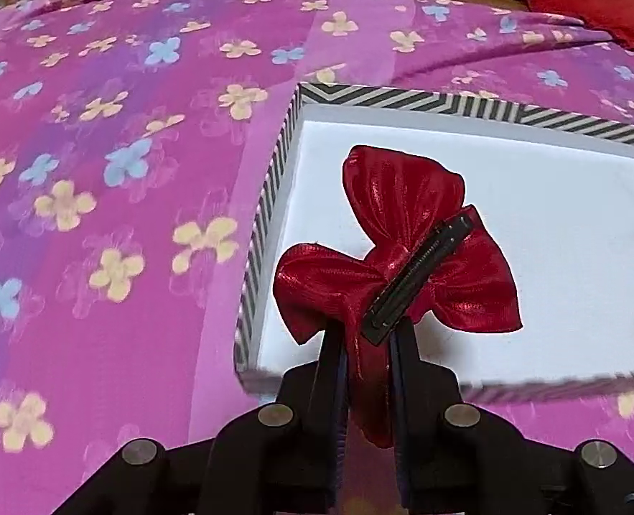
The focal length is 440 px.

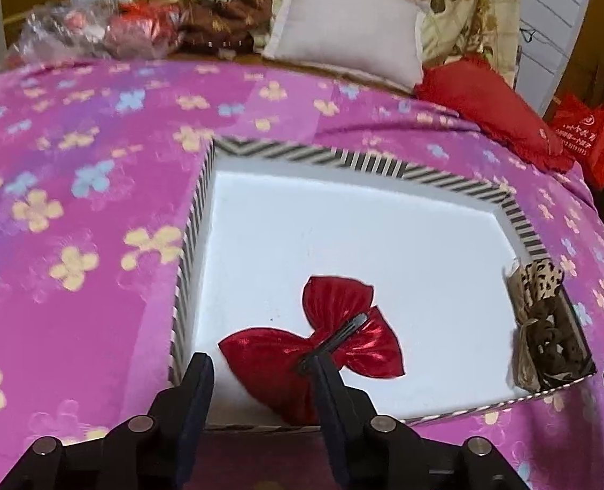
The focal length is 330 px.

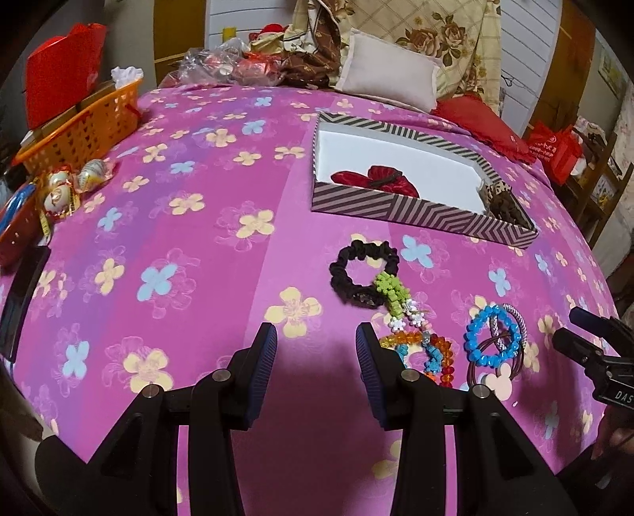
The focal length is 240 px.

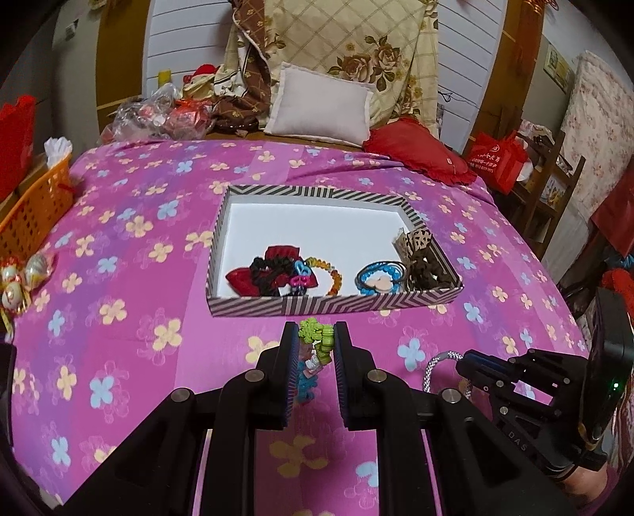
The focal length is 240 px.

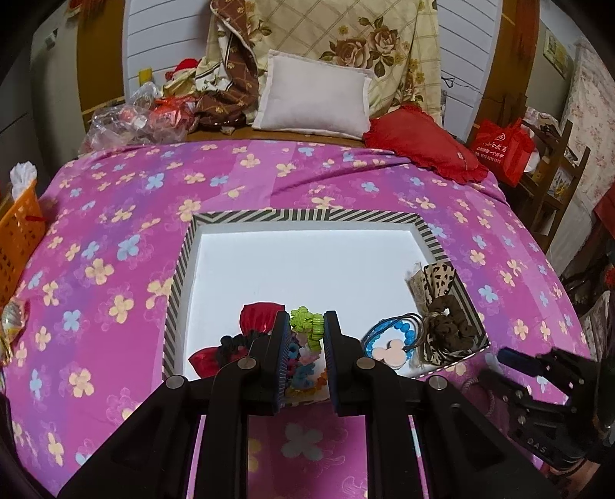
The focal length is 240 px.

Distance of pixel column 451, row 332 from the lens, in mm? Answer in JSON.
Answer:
{"estimate_mm": 202}
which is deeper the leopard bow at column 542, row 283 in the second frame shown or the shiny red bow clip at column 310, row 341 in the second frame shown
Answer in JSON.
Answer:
{"estimate": "leopard bow"}
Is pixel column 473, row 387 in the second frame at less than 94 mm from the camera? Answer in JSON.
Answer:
{"estimate": false}
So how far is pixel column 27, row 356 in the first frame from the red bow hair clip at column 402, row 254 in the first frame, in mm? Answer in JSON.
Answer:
{"estimate_mm": 230}
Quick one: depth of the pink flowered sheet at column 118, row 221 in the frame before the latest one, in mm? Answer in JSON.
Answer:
{"estimate_mm": 316}
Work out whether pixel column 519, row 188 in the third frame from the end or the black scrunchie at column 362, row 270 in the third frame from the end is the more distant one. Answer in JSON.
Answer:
{"estimate": "pixel column 519, row 188 in the third frame from the end"}
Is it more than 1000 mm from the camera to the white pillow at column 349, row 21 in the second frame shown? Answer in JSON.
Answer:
{"estimate": false}
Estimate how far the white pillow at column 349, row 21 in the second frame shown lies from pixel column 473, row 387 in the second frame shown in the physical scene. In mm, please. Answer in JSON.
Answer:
{"estimate_mm": 821}
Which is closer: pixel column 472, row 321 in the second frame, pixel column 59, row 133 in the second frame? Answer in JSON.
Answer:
{"estimate": "pixel column 472, row 321 in the second frame"}
